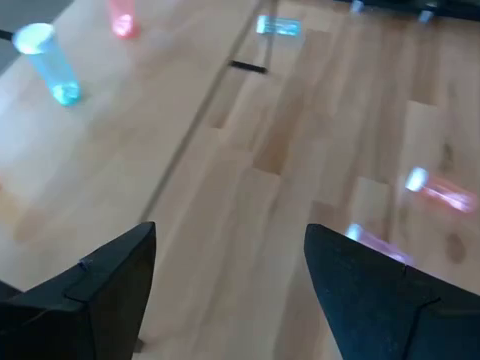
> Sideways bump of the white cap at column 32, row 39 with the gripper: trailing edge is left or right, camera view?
right
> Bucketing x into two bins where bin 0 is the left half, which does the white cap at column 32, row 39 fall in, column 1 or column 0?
column 0
